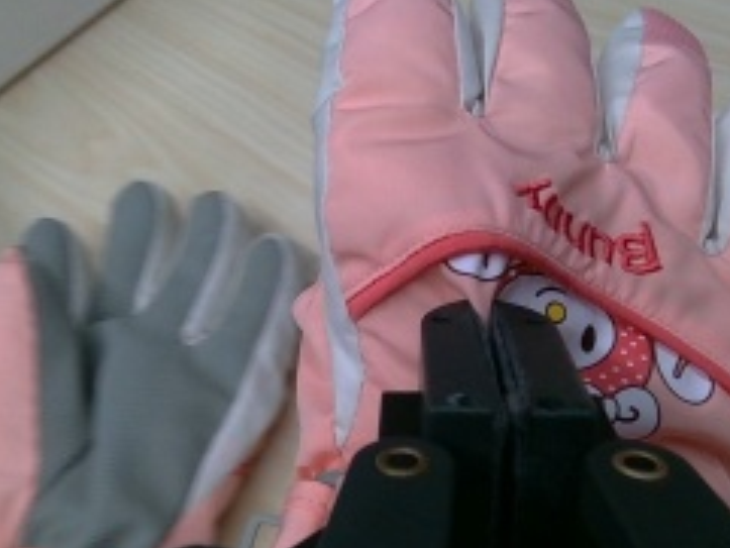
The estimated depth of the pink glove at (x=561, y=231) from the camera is eleven centimetres.
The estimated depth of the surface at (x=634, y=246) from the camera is eleven centimetres.
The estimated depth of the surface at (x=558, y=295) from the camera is eleven centimetres.
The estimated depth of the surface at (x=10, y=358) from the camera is twenty-two centimetres.
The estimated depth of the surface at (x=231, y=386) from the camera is twenty-four centimetres.
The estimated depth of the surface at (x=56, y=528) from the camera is twenty-one centimetres.
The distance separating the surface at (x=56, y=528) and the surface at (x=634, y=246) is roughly nineteen centimetres.
